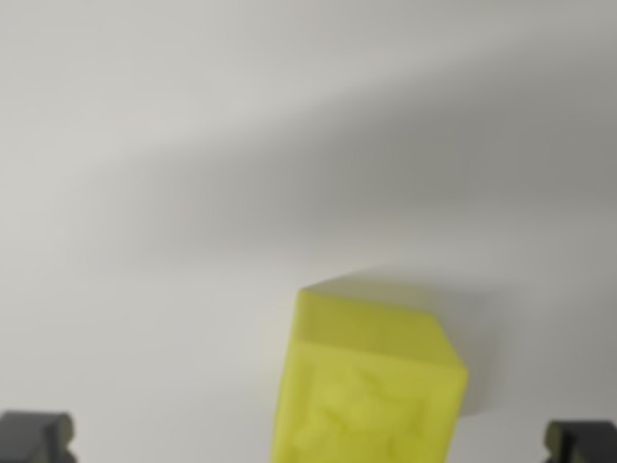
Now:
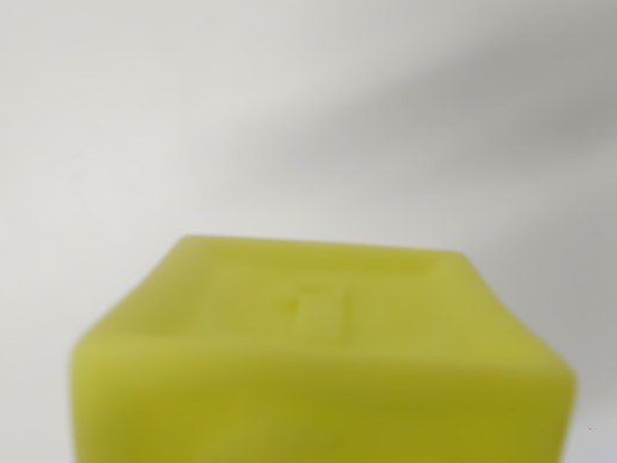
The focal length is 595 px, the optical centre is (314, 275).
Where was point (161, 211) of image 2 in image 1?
[112, 372]
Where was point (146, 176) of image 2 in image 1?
[94, 321]
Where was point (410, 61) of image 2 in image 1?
[518, 203]
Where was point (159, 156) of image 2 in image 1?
[117, 294]
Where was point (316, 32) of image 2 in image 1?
[381, 144]
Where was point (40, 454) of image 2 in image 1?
out of view
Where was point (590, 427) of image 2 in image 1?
out of view
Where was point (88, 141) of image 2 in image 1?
[7, 263]
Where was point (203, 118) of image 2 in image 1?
[190, 248]
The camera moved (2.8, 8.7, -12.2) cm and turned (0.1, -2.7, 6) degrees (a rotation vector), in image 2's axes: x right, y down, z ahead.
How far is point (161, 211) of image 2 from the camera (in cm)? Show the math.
In image 1: (112, 372)
Lens distortion: small
Corrected for the turn = (112, 372) rotated by (-0.1, 2.7, -6) degrees = (154, 391)
Disparity in y = 391 - 211 = 180 px
Pixels from centre = 391 - 275 = 116 px
Depth = (focal length * move down - pixels from centre * move ahead) / disparity = (595 * 8.7 - 116 * (-12.2)) / 180 = (5176.5 - (-1415.2)) / 180 = 6591.7 / 180 = 36.6 cm
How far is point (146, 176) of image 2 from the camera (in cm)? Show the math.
In image 1: (94, 321)
Lens distortion: small
Corrected for the turn = (94, 321) rotated by (-0.1, 2.7, -6) degrees = (131, 342)
Disparity in y = 342 - 176 = 166 px
Pixels from centre = 342 - 275 = 67 px
Depth = (focal length * move down - pixels from centre * move ahead) / disparity = (595 * 8.7 - 67 * (-12.2)) / 166 = (5176.5 - (-817.4)) / 166 = 5993.9 / 166 = 36.1 cm
